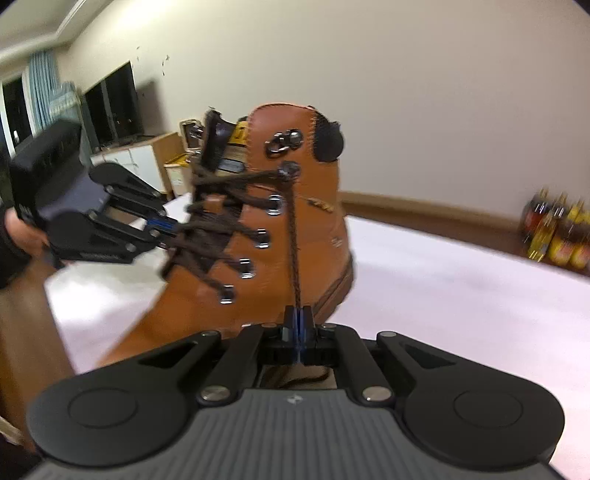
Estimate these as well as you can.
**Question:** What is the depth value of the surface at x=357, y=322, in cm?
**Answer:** 18.9 cm.

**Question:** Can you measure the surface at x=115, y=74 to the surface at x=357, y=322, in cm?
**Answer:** I'd say 255.6 cm.

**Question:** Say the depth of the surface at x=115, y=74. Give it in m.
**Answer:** I'd estimate 1.524 m.

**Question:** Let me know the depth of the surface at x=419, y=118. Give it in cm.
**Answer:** About 126.9 cm.

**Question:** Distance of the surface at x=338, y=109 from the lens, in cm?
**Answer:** About 144.2 cm.

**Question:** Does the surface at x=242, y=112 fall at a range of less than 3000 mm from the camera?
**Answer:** Yes.

